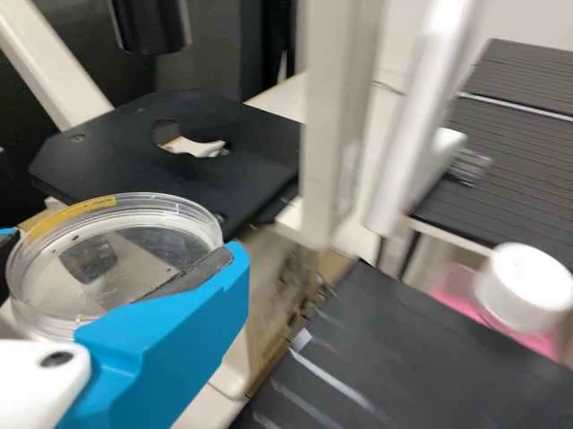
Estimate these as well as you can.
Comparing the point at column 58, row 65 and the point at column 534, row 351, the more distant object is the point at column 58, row 65.
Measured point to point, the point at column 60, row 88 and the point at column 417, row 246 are 33cm apart.
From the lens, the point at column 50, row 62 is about 35cm away.
